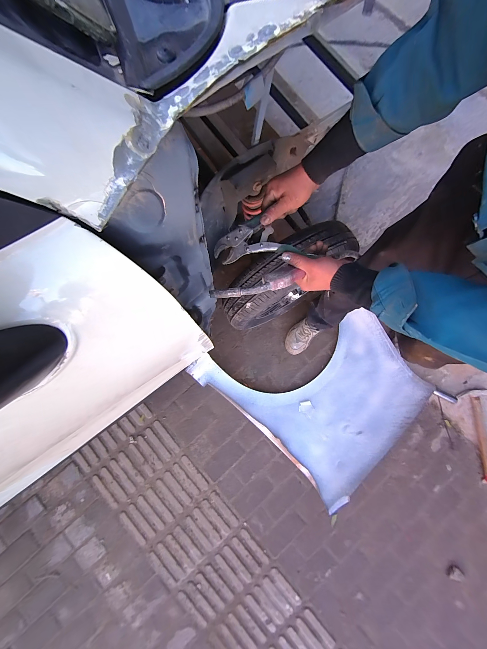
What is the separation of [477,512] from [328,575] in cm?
74.0

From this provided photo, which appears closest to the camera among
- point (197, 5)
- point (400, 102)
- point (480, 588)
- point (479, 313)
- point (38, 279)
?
point (38, 279)

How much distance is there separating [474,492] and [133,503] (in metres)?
1.534

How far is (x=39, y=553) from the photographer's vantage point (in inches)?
38.40

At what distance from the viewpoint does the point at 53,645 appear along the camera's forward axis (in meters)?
0.925

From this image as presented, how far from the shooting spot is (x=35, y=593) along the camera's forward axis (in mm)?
946

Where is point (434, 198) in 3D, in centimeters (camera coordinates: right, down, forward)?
(39.3, -26.0, 49.0)

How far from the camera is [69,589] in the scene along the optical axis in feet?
3.142

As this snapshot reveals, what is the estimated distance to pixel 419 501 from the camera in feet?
3.594

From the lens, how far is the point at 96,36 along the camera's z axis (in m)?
0.184

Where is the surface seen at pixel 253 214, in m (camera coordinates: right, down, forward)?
(0.029, -0.323, 0.697)

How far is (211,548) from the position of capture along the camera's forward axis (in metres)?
1.005

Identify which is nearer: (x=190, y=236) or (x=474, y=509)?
(x=190, y=236)

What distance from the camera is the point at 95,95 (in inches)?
6.47

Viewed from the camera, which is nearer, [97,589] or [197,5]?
[197,5]

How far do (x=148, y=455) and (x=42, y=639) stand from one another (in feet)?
2.473

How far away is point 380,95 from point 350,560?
5.124ft

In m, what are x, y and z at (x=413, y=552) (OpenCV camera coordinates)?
(0.761, 1.018, 1.062)

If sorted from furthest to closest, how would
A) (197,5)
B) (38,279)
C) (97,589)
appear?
(97,589) > (197,5) > (38,279)

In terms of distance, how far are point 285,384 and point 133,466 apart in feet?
2.520

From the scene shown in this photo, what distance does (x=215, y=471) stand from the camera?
1056mm

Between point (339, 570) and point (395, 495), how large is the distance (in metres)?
0.403

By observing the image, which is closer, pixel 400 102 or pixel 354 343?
pixel 400 102
